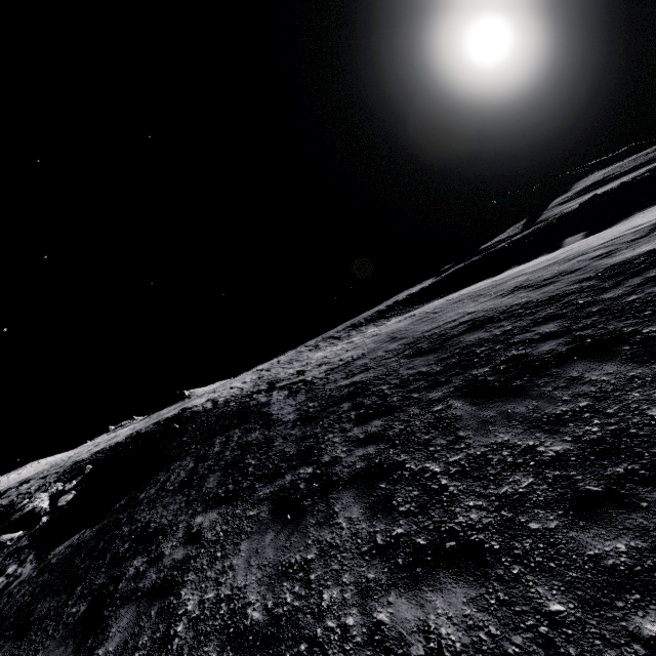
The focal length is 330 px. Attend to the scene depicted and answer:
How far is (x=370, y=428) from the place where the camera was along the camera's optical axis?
698cm

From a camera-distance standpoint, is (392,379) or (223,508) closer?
(223,508)

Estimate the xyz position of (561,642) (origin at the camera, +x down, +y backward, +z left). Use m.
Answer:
(2.19, -2.29, -1.63)

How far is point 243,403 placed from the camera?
55.7 ft

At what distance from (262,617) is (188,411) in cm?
2096

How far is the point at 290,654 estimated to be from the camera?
10.8ft

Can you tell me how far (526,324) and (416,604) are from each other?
6.50 meters

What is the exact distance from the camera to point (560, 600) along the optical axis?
8.24 ft

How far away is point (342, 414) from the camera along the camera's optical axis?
8.64 meters

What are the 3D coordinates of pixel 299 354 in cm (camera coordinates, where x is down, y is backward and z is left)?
(214, -2689, 231)

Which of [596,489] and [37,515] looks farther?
[37,515]

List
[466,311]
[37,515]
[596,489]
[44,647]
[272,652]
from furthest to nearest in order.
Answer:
[37,515], [466,311], [44,647], [272,652], [596,489]

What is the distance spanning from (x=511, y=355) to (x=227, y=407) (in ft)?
50.0

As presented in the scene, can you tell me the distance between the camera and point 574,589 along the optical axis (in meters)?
2.52

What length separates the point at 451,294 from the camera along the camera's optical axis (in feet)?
75.5

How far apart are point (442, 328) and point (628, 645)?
9708mm

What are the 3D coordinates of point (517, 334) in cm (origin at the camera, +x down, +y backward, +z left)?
(15, -736, -425)

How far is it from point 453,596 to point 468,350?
5901 millimetres

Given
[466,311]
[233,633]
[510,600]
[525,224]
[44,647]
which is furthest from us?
[525,224]

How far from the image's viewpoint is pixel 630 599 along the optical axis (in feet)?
7.52

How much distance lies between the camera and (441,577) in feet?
10.4

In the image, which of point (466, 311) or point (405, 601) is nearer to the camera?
point (405, 601)

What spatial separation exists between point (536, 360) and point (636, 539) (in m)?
3.71
